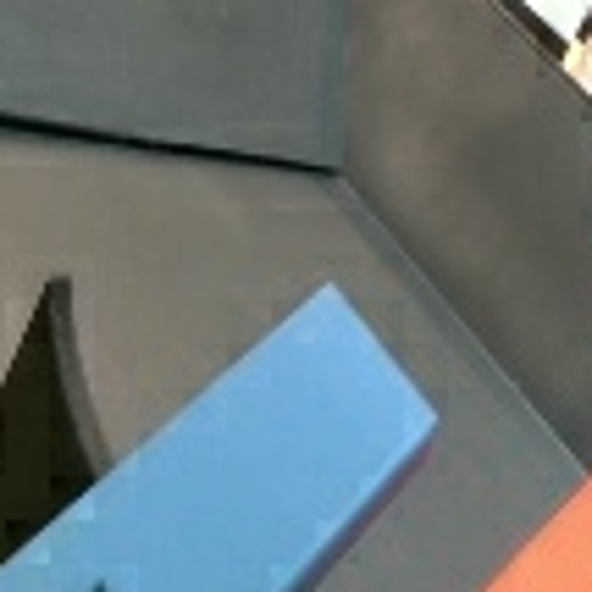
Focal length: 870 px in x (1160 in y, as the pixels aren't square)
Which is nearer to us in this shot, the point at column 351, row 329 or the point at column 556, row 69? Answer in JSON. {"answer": "point at column 351, row 329"}
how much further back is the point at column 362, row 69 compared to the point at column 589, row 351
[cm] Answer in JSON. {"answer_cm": 9.3}
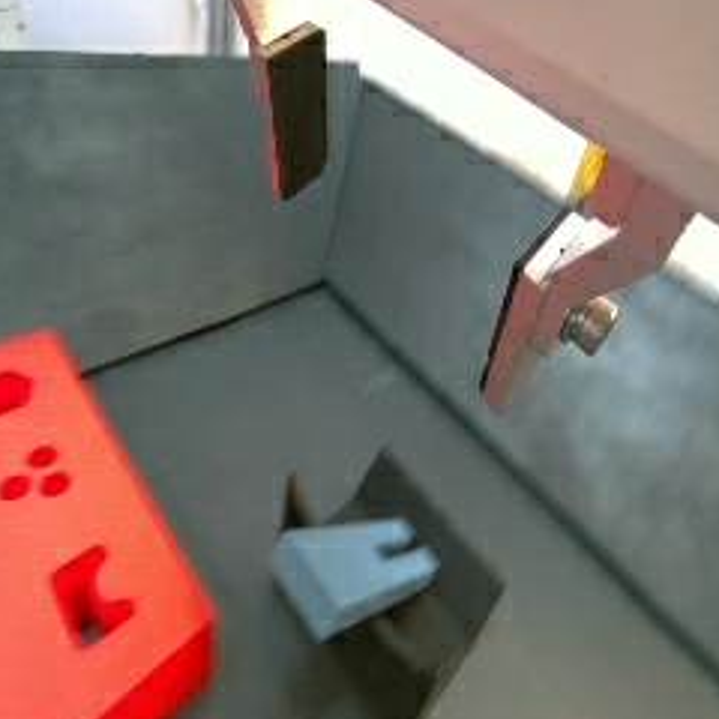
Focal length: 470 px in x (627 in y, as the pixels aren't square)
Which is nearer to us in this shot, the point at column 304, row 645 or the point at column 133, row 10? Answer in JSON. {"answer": "point at column 304, row 645"}
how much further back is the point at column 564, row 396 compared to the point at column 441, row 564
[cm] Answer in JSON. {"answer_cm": 10.0}
